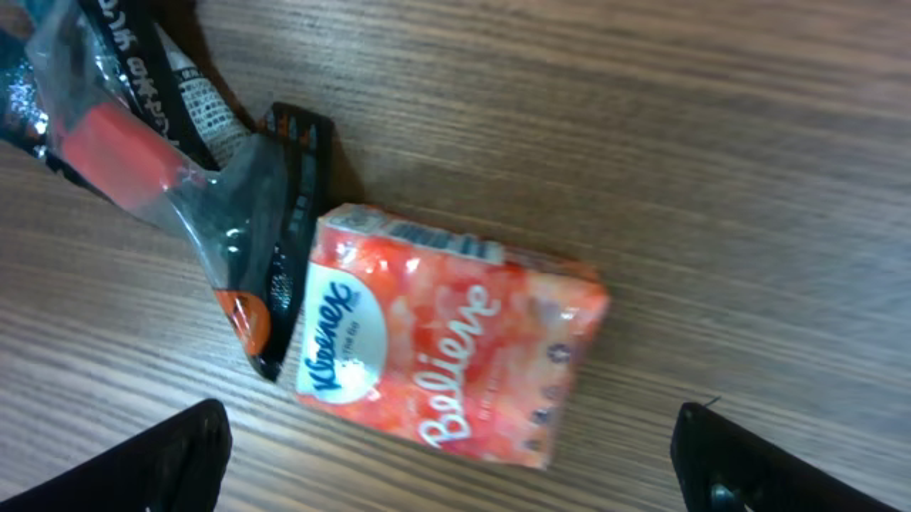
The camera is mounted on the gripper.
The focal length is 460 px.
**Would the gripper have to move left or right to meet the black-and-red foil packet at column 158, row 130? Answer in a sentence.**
To center on the black-and-red foil packet at column 158, row 130, the arm must translate left.

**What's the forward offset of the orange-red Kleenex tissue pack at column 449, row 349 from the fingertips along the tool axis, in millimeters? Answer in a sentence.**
Along the tool axis, the orange-red Kleenex tissue pack at column 449, row 349 sits beyond the tool tip by 20 mm.

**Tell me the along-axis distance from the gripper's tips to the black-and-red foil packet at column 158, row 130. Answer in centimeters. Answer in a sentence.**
To be level with the black-and-red foil packet at column 158, row 130, the gripper must still advance 5.3 cm.

